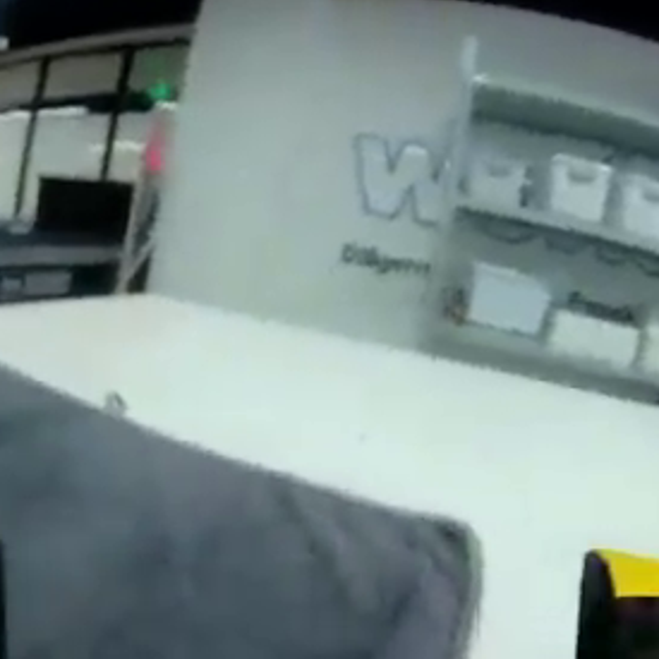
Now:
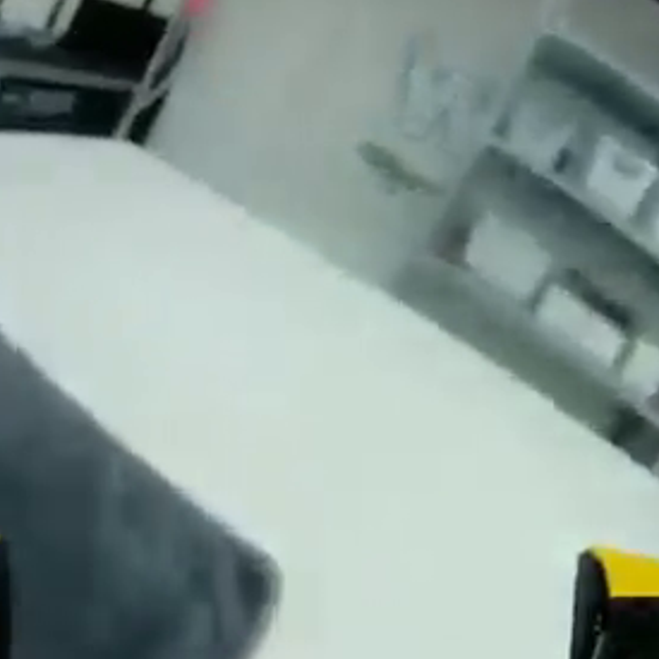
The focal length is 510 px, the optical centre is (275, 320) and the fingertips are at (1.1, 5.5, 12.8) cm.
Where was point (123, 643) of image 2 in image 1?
[392, 602]
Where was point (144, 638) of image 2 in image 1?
[402, 588]
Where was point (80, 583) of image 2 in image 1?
[327, 577]
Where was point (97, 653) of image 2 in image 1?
[373, 609]
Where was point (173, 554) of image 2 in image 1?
[386, 535]
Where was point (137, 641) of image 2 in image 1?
[398, 591]
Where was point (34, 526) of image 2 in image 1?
[268, 555]
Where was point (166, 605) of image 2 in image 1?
[402, 565]
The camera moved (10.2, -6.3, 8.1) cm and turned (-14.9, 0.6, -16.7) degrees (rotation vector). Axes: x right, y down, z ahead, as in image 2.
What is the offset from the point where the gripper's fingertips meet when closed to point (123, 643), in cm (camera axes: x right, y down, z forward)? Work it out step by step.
In image 1: (392, 602)
Lens distortion: too large to triangulate
Estimated depth ≈ 21.4 cm
Right of the camera ≈ -7.8 cm
Down from the camera ≈ 16.5 cm
Offset = (right, down, depth) - fingertips = (-7.8, 16.5, 21.4) - (1.1, 5.5, 12.8) = (-8.9, 11.0, 8.6) cm
Would closing now pinch that exact spot? no
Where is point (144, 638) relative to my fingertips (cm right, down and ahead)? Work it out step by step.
In image 1: (402, 588)
Lens distortion: too large to triangulate
Estimated depth ≈ 22.3 cm
Right of the camera ≈ -6.8 cm
Down from the camera ≈ 16.7 cm
Offset = (right, down, depth) - fingertips = (-6.8, 16.7, 22.3) - (1.1, 5.5, 12.8) = (-7.9, 11.2, 9.5) cm
Would closing now pinch that exact spot? no
